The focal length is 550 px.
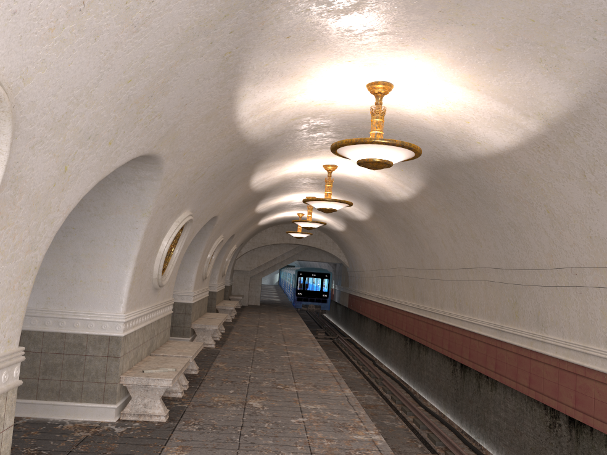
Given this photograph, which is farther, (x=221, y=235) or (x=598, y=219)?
(x=221, y=235)

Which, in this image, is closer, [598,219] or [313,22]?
[313,22]

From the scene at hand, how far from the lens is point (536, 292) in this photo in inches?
310

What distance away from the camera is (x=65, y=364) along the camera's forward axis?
20.7 ft

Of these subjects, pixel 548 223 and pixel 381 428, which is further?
pixel 381 428

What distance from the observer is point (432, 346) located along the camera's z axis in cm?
1273

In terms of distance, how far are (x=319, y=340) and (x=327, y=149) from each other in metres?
15.9

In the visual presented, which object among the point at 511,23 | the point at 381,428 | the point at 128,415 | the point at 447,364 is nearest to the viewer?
the point at 511,23

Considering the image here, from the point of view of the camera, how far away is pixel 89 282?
21.0 feet

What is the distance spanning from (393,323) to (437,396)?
444 centimetres

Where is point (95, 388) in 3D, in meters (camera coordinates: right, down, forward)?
(-2.40, 1.85, 6.31)

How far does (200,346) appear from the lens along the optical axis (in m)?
9.10

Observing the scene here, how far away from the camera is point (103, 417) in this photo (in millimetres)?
6289

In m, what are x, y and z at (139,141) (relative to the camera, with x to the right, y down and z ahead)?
(-1.32, -0.70, 4.43)

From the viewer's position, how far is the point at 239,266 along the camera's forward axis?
25.8 m

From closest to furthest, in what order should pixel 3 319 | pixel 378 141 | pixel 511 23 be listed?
1. pixel 3 319
2. pixel 511 23
3. pixel 378 141

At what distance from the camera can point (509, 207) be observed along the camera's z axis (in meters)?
7.70

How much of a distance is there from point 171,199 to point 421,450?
6.41 meters

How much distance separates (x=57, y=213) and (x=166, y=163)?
187cm

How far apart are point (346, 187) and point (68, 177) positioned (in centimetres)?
981

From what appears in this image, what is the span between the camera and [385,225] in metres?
14.7

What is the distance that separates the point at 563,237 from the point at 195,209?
5.25m

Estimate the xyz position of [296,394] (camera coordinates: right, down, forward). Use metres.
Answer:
(-0.11, 2.54, 8.31)
